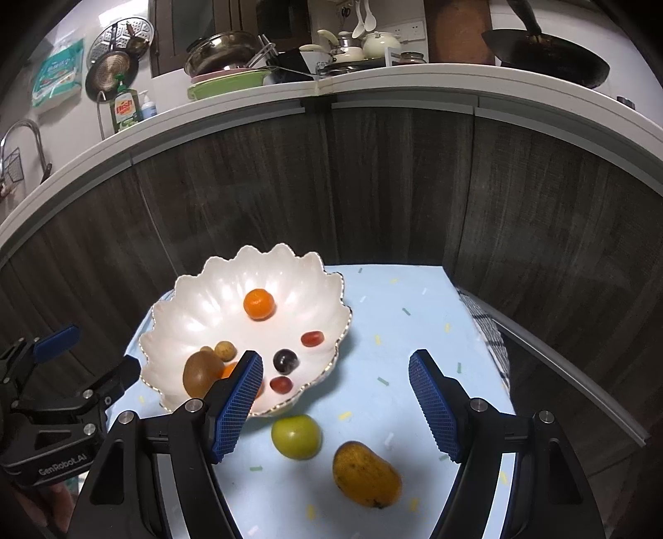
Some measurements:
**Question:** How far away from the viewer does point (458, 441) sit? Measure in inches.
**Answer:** 2.4 in.

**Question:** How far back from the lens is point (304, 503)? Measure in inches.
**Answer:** 6.9 in.

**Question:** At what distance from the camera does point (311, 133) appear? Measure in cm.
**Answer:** 52.9 cm.

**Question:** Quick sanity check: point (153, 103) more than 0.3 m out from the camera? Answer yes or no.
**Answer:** Yes.

